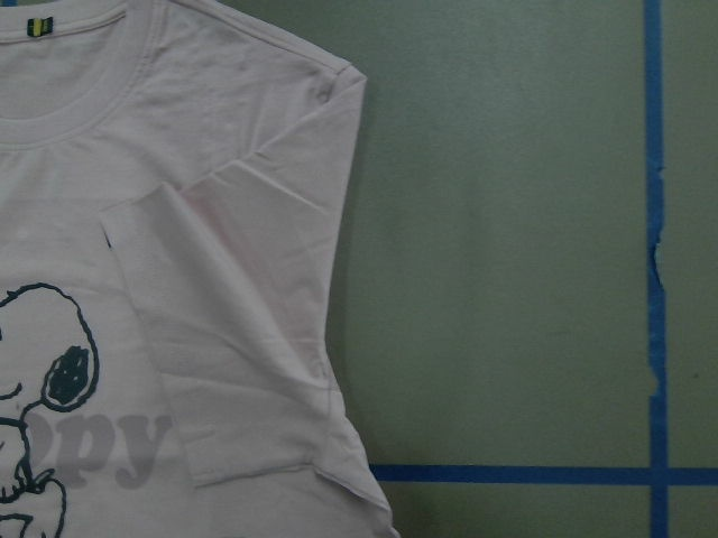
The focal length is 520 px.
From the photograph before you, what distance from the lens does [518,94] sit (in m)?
0.309

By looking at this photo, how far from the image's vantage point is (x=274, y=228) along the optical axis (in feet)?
1.025

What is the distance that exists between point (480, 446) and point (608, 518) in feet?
0.267

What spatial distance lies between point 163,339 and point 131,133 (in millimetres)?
128

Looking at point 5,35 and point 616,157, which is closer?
point 616,157

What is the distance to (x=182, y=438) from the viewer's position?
0.306m

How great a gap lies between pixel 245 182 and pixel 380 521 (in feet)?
0.707

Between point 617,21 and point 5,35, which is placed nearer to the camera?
point 617,21

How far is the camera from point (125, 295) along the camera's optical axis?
31.5 cm

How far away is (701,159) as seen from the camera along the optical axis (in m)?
0.301

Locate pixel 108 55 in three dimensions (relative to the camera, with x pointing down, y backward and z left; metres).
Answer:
(-0.133, -0.324, 0.158)

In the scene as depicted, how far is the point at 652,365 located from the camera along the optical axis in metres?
0.296

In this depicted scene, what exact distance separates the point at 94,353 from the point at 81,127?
0.141m

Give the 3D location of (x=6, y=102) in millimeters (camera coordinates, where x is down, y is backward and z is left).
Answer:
(-104, -326, 224)

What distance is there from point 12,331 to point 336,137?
0.758 feet

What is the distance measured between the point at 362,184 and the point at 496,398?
0.148 metres

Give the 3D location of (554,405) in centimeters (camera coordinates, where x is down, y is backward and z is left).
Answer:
(7.9, -29.7, -11.1)

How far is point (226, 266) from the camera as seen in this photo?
1.020 ft

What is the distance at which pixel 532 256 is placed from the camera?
303mm

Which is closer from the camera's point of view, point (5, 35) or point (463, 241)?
point (463, 241)

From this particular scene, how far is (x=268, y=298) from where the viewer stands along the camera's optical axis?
1.008 feet
